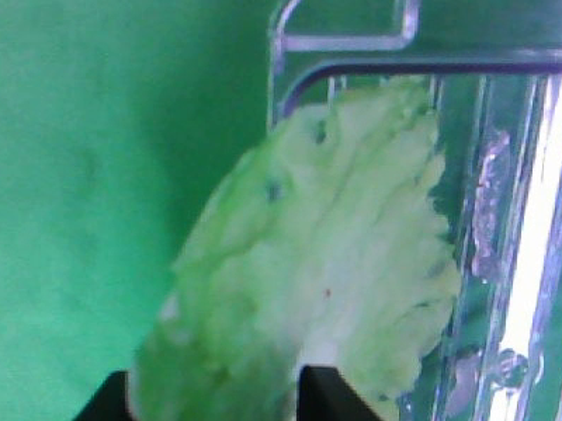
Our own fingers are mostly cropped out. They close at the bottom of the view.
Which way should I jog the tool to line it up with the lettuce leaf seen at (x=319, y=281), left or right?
From what I can see, right.
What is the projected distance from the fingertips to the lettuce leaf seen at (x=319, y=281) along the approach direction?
It's 0.3 inches.
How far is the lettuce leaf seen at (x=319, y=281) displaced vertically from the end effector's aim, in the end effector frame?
About 0.9 inches up.
